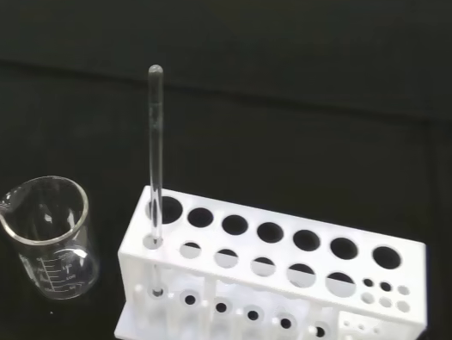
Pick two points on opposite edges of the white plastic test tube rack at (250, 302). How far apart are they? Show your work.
Real span: about 22.6 cm
Edges: (120, 265), (424, 328)
Apparent span = sqrt((424 - 120)^2 + (328 - 265)^2) = 310 px
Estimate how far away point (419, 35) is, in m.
0.732
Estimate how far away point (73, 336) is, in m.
0.452
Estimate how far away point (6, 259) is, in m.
0.501
